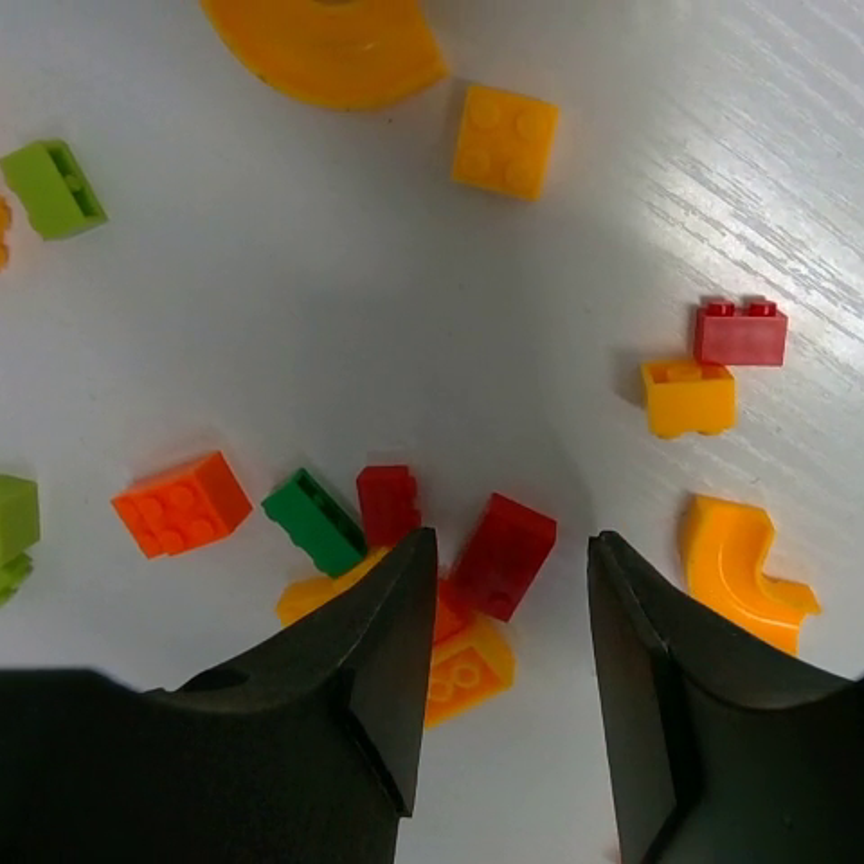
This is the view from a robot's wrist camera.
Question: In normalised coordinates running from -1 at the right edge to +1 at the left edge, is the small orange brick seen at <184, 508>'s horizontal coordinate positive or negative?
Answer: positive

Question: If the green brick seen at <45, 179> were pushed straight toward the small orange brick seen at <184, 508>, which way would it move from the camera's view, right or left?
Answer: right

Question: To crop the small orange brick seen at <184, 508> out of the photo while keeping the green brick seen at <45, 179>, which edge should you trim from: top or bottom?
Answer: bottom

